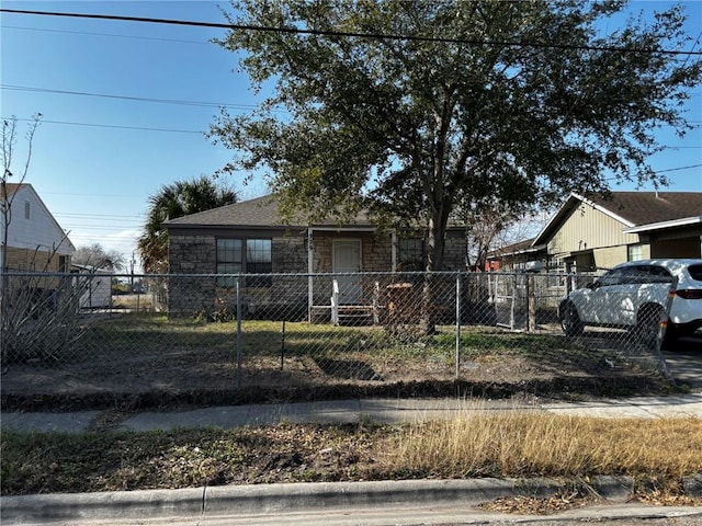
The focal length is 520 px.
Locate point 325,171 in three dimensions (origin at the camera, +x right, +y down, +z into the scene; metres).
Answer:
(-0.47, -1.68, 9.59)

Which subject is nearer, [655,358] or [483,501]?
[483,501]

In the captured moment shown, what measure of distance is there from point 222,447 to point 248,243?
12732mm

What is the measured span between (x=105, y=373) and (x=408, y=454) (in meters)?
4.98

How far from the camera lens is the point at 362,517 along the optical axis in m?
3.82

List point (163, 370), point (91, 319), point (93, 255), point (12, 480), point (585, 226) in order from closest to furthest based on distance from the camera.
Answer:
point (12, 480), point (163, 370), point (91, 319), point (585, 226), point (93, 255)

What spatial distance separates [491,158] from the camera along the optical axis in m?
10.5

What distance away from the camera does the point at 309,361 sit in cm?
825

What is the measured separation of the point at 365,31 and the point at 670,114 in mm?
5885

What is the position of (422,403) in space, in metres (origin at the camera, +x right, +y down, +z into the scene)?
(0.89, 1.75, 6.50)

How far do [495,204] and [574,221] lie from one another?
14.5 meters

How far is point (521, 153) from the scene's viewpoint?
895 cm

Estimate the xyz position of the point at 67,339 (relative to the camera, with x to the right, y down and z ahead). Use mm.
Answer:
(-4493, 1208, 8305)

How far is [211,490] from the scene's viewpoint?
395cm

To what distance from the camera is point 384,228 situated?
42.2ft

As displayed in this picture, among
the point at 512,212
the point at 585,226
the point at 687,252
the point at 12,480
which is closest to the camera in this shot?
the point at 12,480

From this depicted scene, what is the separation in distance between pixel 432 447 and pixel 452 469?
0.81 ft

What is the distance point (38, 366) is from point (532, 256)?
1049 inches

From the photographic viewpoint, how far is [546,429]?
15.7 feet

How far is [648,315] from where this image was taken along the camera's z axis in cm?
1024

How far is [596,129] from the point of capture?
390 inches
